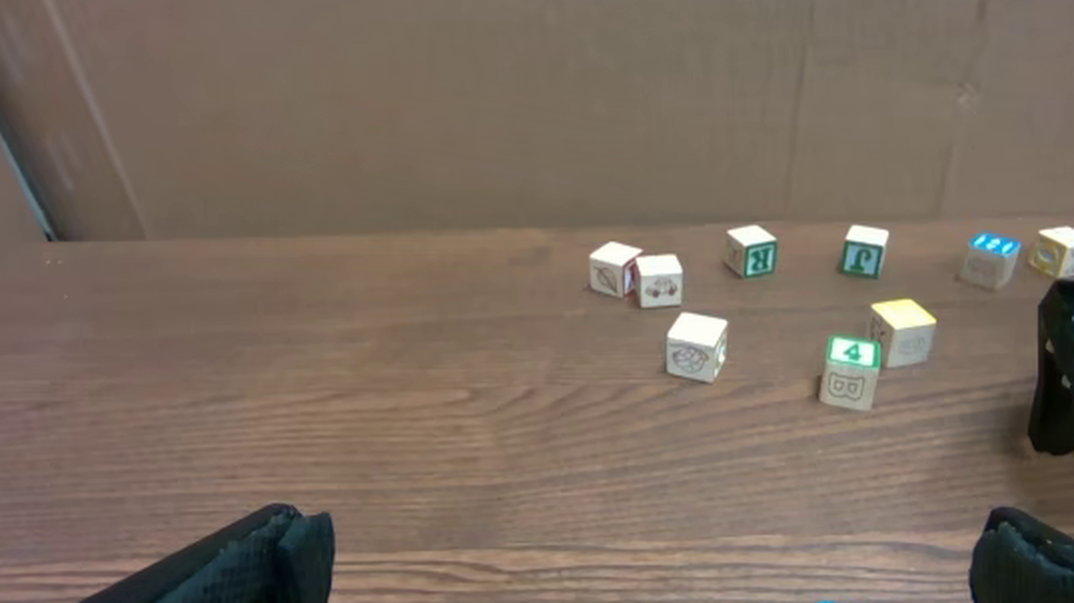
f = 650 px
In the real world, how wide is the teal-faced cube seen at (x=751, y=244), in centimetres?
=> About 4.1 centimetres
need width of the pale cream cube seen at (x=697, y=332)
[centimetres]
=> About 3.6 centimetres
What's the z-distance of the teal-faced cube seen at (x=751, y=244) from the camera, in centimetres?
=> About 50.5 centimetres
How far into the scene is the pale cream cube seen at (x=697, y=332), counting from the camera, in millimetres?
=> About 395 millimetres
